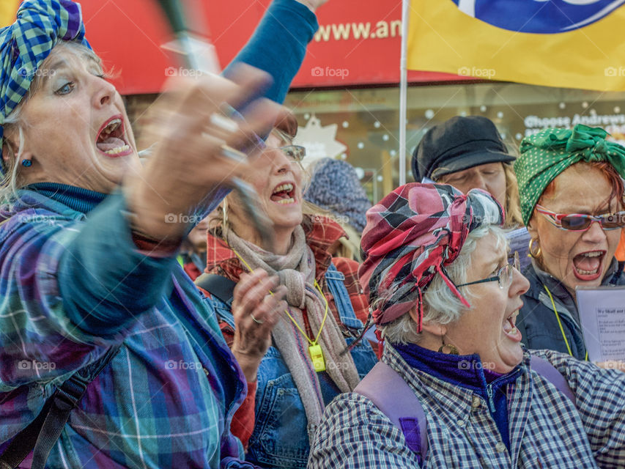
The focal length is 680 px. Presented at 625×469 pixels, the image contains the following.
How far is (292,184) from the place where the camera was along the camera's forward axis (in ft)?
9.11

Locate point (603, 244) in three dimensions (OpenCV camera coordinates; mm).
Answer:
(1199, 41, 2807)

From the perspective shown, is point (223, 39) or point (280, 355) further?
point (223, 39)

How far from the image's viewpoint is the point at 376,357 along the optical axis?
271 cm

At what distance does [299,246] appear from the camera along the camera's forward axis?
8.95 ft

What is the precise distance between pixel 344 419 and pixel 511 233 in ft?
3.08

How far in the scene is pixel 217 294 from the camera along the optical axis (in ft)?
8.12

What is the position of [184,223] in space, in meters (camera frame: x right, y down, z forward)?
(-0.17, -0.02, 0.92)

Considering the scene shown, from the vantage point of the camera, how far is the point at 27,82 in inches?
55.5

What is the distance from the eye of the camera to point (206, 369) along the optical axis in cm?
153

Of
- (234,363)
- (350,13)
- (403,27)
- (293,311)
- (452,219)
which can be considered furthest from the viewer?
(350,13)

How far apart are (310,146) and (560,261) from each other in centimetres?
328

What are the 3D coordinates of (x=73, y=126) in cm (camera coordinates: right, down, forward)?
(-52, -23, 147)

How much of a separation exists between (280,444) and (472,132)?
1.75m

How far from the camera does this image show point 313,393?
235 centimetres

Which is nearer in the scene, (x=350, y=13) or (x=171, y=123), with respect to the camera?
(x=171, y=123)

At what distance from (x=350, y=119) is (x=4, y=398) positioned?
15.6 ft

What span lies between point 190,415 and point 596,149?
2.12m

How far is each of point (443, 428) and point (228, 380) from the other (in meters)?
0.72

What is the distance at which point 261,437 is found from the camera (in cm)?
225

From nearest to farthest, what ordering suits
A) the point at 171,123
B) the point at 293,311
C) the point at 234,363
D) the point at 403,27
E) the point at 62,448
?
the point at 171,123 → the point at 62,448 → the point at 234,363 → the point at 293,311 → the point at 403,27

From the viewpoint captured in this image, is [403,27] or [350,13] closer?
[403,27]

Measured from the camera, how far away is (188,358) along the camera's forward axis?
4.78 ft
